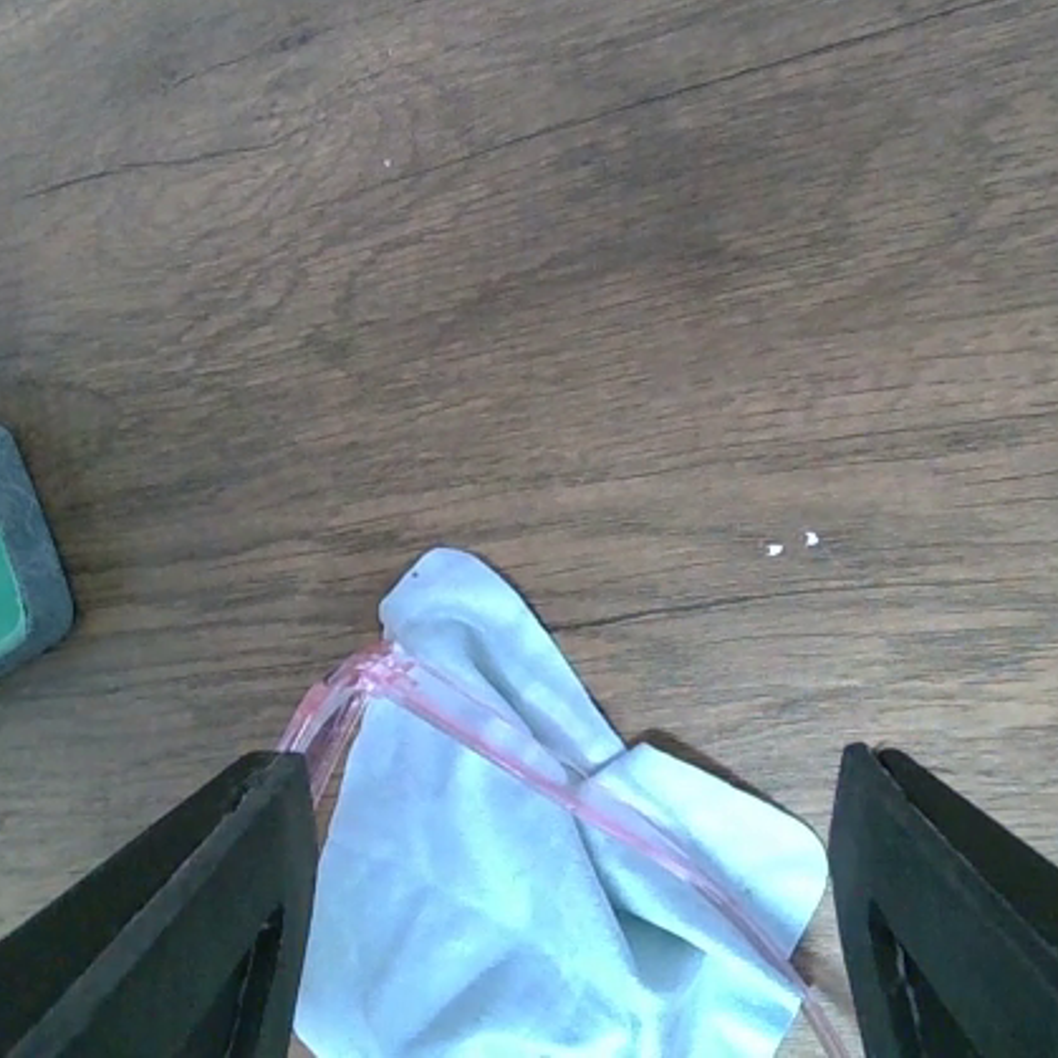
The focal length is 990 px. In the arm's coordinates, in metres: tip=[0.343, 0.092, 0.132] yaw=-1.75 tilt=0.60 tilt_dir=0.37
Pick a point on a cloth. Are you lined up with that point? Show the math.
Cloth: pixel (486, 925)
Where the gripper would land if lowered straight down: (760, 653)
Gap right in the picture: about -0.062 m
Gap up in the picture: about -0.065 m
Picture right, in the arm's axes = (cos(yaw), sin(yaw)) = (cos(-1.75), sin(-1.75)) = (-0.178, -0.984)
Picture up, in the arm's axes = (-sin(yaw), cos(yaw)) = (0.984, -0.178)
Move = gap right * picture right + gap up * picture up = -0.062 * (-0.178, -0.984) + (-0.065) * (0.984, -0.178) = (-0.053, 0.073) m
Target = tip + move = (0.343, 0.092) + (-0.053, 0.073) = (0.290, 0.165) m
Distance to move = sqrt((-0.053)^2 + 0.073^2) = 0.090 m
Lined up (within 0.02 m)? 0.090 >= 0.02, so no
